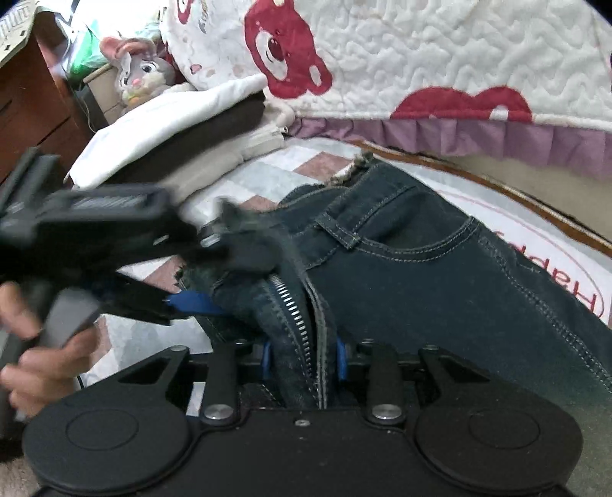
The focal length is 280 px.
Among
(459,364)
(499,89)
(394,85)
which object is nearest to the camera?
(459,364)

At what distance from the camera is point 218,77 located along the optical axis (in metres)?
0.558

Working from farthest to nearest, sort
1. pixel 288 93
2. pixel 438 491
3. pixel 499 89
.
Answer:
1. pixel 288 93
2. pixel 499 89
3. pixel 438 491

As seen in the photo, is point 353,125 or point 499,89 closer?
point 499,89

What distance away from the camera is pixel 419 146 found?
0.336m

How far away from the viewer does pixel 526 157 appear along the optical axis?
0.226 m

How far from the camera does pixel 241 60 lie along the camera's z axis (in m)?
0.490

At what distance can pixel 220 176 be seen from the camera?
423 mm

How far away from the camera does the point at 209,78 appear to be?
0.571 m

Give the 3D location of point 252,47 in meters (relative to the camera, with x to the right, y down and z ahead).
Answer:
(-0.109, -0.427, 0.437)

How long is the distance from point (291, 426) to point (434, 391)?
4.1cm

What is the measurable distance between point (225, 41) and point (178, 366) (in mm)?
680

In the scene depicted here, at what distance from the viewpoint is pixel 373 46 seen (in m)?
0.279

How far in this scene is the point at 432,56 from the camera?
0.234m

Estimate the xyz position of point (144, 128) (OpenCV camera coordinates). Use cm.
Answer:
(-23.6, -19.7, 32.9)

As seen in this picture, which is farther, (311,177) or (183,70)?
(183,70)

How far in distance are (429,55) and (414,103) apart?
2.80 inches

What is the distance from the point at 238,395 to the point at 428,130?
0.360 metres

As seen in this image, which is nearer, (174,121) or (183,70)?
(174,121)

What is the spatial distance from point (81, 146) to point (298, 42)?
2.233 ft

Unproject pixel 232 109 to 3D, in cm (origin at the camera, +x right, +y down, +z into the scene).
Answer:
(-11.8, -24.2, 39.0)

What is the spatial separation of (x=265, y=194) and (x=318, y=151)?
121 mm

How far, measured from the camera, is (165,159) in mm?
346
